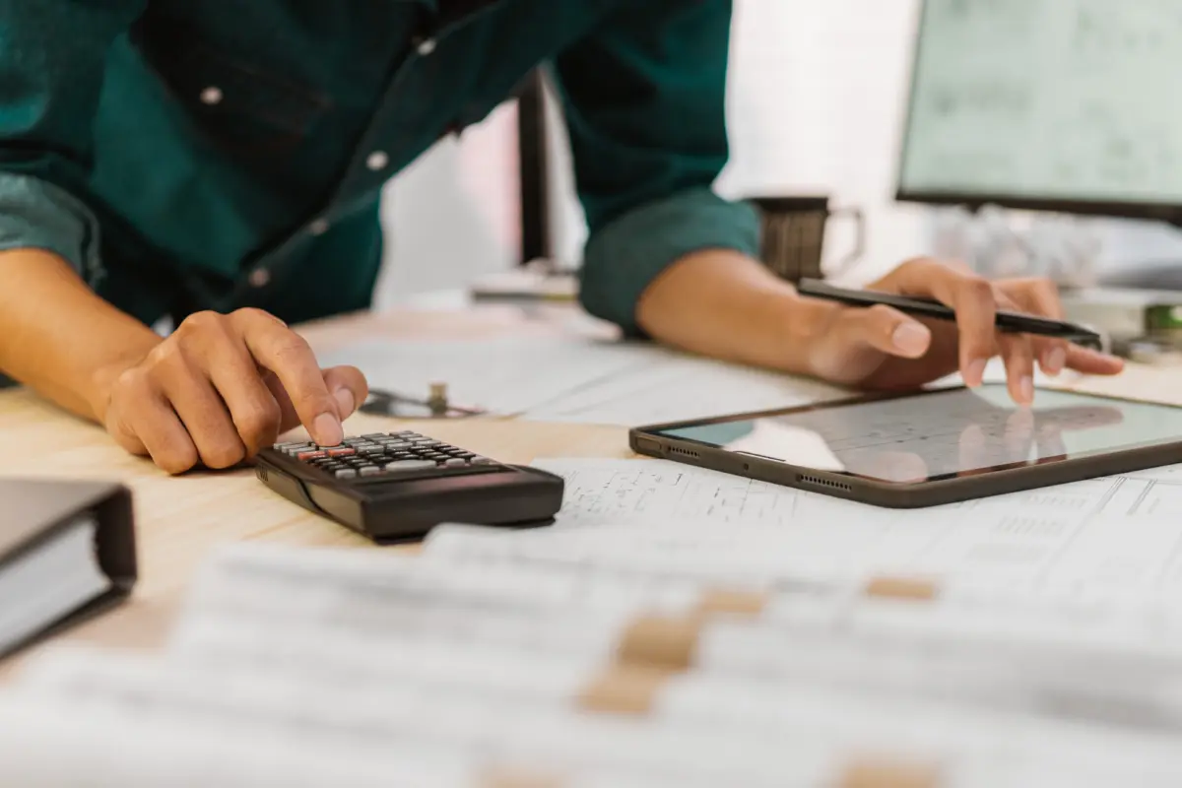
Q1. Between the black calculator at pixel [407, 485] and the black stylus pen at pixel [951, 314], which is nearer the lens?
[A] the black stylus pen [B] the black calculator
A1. [B]

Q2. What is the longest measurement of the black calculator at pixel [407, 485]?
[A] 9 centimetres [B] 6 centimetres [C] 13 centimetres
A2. [C]

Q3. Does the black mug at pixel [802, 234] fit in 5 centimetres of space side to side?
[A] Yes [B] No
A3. [B]

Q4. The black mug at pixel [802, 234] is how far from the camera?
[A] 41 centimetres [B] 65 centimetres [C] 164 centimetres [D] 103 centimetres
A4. [C]

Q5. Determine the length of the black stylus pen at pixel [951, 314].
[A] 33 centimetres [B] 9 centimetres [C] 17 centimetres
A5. [C]

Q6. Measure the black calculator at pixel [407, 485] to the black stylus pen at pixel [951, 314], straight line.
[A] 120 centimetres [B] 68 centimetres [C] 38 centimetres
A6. [C]

